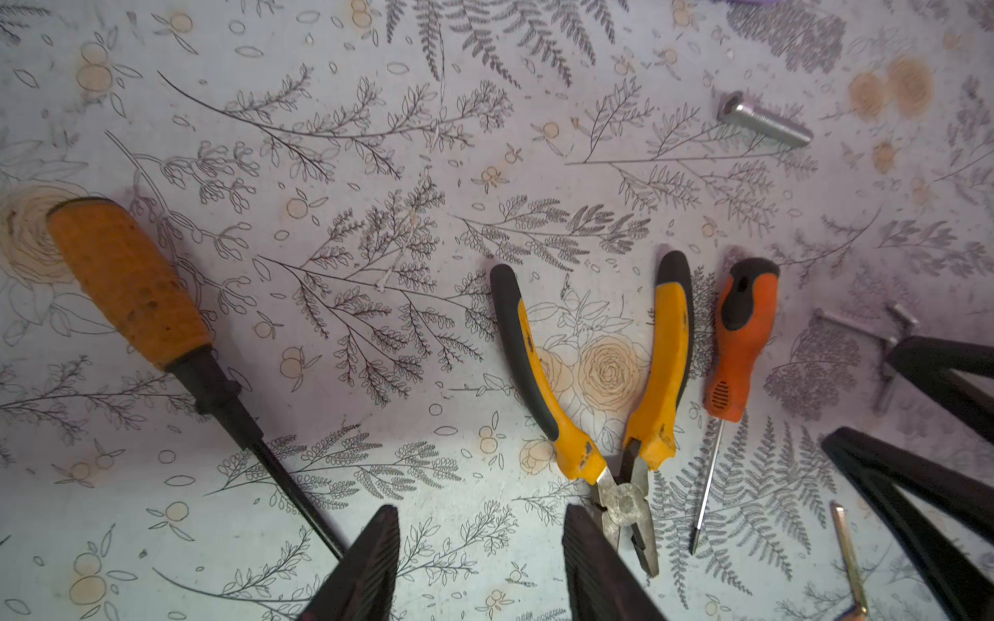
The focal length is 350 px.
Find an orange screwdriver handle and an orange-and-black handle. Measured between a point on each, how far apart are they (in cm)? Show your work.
Orange screwdriver handle: at (747, 302), depth ≈ 18.4 cm
Orange-and-black handle: at (581, 462), depth ≈ 16.5 cm
Gap across the image ≈ 11.8 cm
Depth gap = 18.4 - 16.5 = 1.9 cm
Straight-line distance = √(gap across the image² + depth gap²) = √(11.8² + 1.9²) = 12.0 cm
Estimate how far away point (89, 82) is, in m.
0.149
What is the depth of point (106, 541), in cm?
14.7
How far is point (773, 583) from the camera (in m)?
0.208
